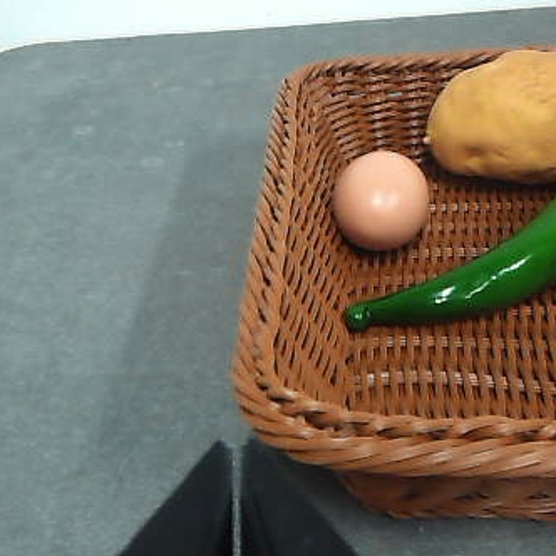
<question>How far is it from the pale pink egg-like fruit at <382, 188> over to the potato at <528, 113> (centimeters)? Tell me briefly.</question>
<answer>Somewhere around 8.3 centimeters.</answer>
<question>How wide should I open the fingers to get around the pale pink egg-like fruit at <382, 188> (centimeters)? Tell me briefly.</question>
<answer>Probably around 4.2 centimeters.</answer>
